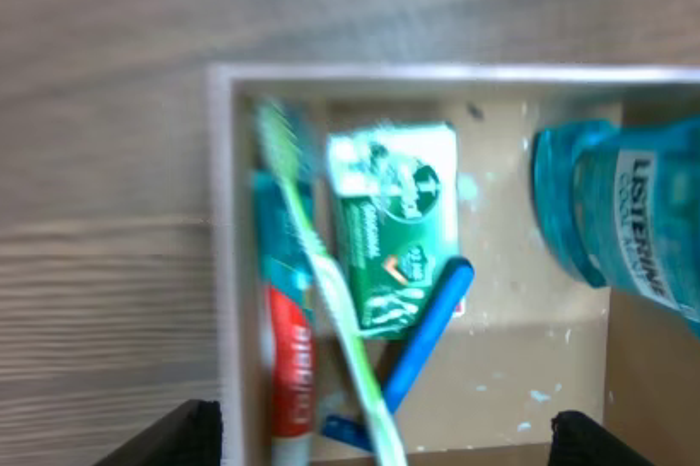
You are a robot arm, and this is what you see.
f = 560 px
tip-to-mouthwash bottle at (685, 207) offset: 8.9 cm right; 0.9 cm up; 7.8 cm forward
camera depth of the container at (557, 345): 28.3 cm
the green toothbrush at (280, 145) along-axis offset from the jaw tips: 14.2 cm
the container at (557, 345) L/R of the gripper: right
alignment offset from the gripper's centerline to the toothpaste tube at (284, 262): 4.0 cm left; 3.8 cm down
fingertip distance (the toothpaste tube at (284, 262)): 14.1 cm
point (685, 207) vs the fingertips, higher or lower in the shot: higher
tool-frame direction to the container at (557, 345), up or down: down
